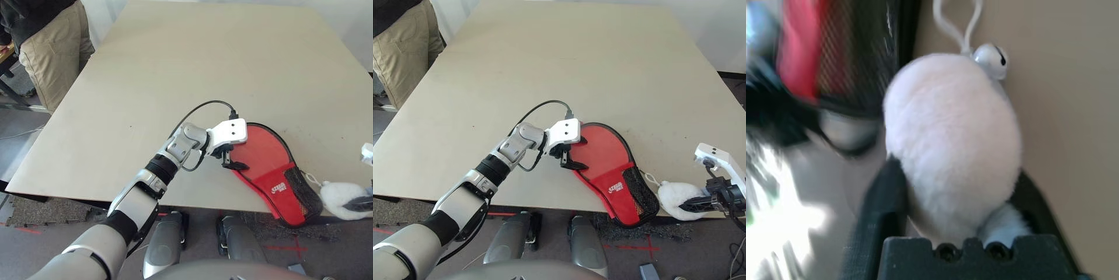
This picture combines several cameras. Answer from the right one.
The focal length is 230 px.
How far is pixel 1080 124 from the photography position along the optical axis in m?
0.13

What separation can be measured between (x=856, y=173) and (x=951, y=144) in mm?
220

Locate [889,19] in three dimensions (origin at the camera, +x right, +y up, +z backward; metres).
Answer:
(-0.027, 0.083, -0.157)

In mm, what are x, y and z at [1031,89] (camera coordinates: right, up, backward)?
(63, 31, -140)

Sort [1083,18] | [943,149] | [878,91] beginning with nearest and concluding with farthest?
[943,149] < [1083,18] < [878,91]

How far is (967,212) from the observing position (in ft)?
0.28

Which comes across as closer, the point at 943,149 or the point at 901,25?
the point at 943,149

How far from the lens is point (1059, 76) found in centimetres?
13.2

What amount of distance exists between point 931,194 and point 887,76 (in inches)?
4.27

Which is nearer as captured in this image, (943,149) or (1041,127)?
(943,149)

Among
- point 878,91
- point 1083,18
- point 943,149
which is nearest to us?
point 943,149

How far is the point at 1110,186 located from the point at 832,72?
0.20 meters

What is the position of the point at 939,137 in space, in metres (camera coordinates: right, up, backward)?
(0.004, 0.001, -0.092)

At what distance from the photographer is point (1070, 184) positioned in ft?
0.46

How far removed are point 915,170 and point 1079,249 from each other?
125 millimetres

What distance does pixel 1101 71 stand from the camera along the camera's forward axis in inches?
4.85

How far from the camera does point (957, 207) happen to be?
8.6 centimetres

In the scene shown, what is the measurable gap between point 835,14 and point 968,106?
136 mm

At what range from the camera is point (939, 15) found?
159 mm

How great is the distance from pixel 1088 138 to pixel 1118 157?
0.059 feet

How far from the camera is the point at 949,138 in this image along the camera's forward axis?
0.296 feet

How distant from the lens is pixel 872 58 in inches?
6.68
